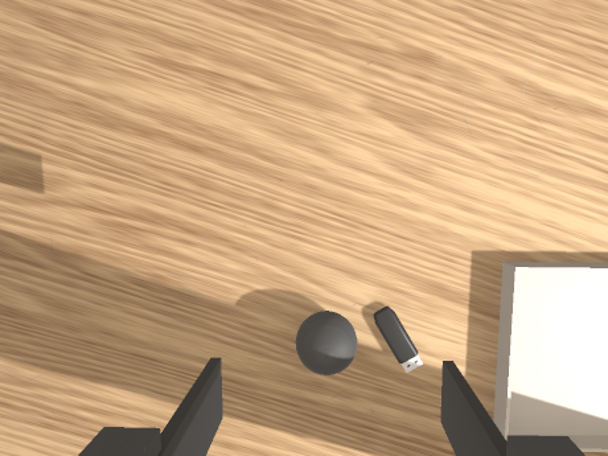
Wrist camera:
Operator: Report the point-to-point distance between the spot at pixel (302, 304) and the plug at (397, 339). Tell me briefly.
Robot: Looks like 7.4 centimetres.
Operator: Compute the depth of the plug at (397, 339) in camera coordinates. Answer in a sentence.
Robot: It's roughly 29.0 centimetres from the lens.
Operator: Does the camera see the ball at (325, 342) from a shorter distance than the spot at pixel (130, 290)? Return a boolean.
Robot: true
